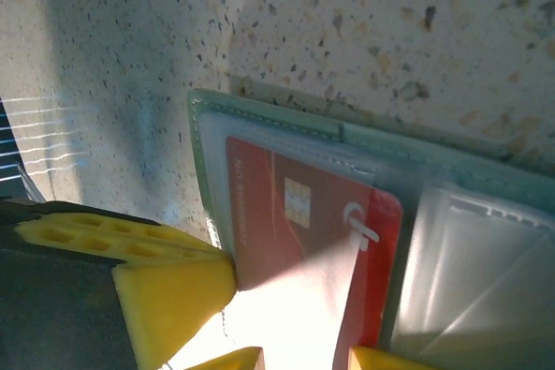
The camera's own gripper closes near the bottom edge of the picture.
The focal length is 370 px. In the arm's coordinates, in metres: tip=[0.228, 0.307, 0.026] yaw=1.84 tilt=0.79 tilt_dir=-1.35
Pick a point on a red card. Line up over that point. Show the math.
Red card: pixel (299, 234)
Spot straight below the gripper: (332, 345)
Error right in the image ≈ -0.010 m
Error up in the image ≈ 0.030 m
Image right, in the arm's axes = (cos(yaw), sin(yaw)) = (cos(1.84), sin(1.84)) = (-0.266, 0.964)
Image up, in the arm's axes = (-sin(yaw), cos(yaw)) = (-0.964, -0.266)
Move = error right × image right + error up × image up = -0.010 × (-0.266, 0.964) + 0.030 × (-0.964, -0.266) = (-0.026, -0.018) m
Target = tip + move = (0.228, 0.307) + (-0.026, -0.018) = (0.202, 0.289) m
Distance to move = √((-0.026)² + (-0.018)²) = 0.032 m
Lined up to begin with (within 0.02 m)? 0.032 ≥ 0.02, so no
